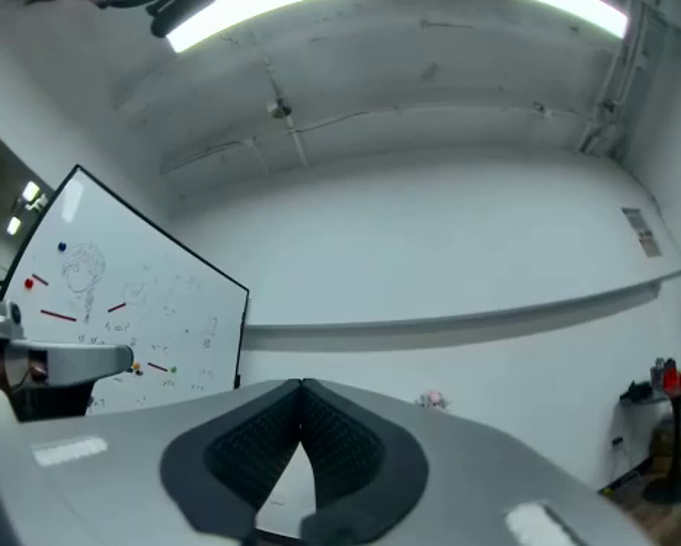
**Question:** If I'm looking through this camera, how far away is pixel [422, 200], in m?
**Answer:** 1.630m

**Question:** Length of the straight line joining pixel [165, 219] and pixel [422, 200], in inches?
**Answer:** 103.5in

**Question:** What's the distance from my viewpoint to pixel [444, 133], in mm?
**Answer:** 1792mm

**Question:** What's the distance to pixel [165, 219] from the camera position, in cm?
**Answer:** 196.2cm

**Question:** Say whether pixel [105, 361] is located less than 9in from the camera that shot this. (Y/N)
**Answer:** Y

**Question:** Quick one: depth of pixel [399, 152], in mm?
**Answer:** 1937mm

